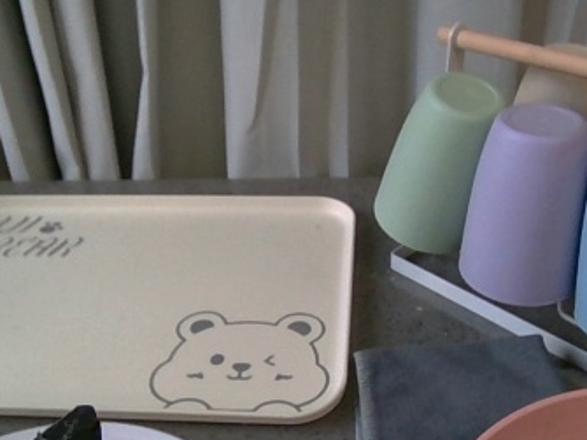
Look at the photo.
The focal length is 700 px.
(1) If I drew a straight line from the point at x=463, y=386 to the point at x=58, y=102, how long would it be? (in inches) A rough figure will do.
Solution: 18 inches
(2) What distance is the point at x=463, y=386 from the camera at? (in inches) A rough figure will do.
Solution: 16 inches
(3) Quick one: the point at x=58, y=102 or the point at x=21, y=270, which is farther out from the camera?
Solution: The point at x=58, y=102
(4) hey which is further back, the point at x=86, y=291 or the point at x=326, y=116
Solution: The point at x=326, y=116
